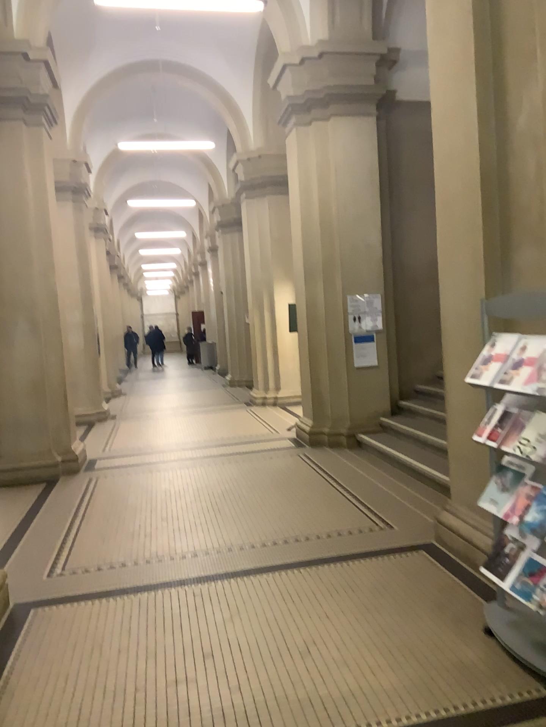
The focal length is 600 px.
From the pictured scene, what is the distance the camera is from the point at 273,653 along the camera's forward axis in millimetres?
2805

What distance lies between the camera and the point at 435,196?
3.73 m

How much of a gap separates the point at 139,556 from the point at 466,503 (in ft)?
7.15

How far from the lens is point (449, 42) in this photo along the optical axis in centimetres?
340

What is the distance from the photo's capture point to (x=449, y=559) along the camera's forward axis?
12.2ft

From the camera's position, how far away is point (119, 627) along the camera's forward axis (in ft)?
10.2

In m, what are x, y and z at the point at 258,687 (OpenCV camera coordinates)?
(-0.06, 1.41, 2.56)

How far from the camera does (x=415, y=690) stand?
2.46 m

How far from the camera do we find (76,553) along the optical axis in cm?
416

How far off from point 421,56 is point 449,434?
2.46 m

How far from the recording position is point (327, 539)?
13.7ft

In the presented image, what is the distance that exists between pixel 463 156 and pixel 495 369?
1.50 meters

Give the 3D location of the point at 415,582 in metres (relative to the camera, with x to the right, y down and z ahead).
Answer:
(0.82, 1.30, 3.44)

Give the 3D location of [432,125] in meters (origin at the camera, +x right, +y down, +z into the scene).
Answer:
(0.95, -1.37, 3.57)

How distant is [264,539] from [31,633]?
165 centimetres

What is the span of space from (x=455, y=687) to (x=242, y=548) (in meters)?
1.90

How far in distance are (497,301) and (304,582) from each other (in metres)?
1.93

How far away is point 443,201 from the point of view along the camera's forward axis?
3.65 meters
